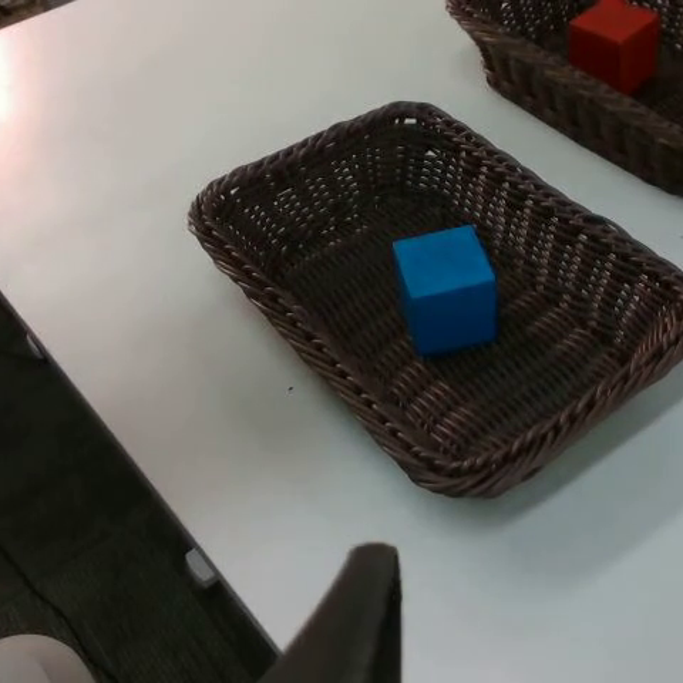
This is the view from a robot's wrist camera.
- In the real world, how wide is the blue cube at (447, 276)?
- 5.4 cm.
- I want to know how far the red cube at (613, 36) is from the camera.
- 63.7 cm.
- Tell me how far it is between the red cube at (613, 36) and the blue cube at (447, 276).
- 27.5 cm.
